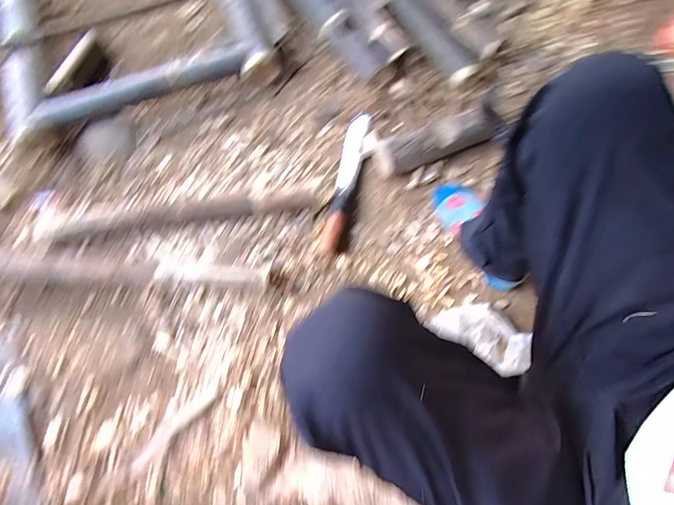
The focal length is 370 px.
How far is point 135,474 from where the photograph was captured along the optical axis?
61.1 cm

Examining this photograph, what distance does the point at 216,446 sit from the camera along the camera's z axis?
62.5 cm

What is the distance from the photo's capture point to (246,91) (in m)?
0.84

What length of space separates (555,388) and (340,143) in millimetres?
631

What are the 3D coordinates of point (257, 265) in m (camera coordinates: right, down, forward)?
(-0.153, 0.026, 0.707)

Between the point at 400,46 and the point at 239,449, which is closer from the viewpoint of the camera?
the point at 239,449

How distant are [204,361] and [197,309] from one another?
9.7 cm

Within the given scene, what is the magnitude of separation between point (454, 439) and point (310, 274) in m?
0.48

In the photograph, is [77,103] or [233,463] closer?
[233,463]

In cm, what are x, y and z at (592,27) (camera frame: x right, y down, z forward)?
(64.3, -56.7, 93.2)

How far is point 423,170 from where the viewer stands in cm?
77.8

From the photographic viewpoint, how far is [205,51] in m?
0.86

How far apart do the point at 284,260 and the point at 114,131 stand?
508 mm

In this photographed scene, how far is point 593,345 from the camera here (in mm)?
364

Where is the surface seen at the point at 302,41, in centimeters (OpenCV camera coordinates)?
(-8.7, -52.4, 91.7)

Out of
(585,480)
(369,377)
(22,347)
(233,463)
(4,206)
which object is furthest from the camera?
(4,206)

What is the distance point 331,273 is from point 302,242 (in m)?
0.09

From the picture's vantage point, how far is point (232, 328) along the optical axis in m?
0.68

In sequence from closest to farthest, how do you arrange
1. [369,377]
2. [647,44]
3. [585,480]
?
1. [369,377]
2. [585,480]
3. [647,44]

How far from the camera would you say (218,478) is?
2.003ft

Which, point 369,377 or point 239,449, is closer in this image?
point 369,377

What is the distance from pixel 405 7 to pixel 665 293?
0.86m

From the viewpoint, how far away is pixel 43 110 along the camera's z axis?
30.39 inches
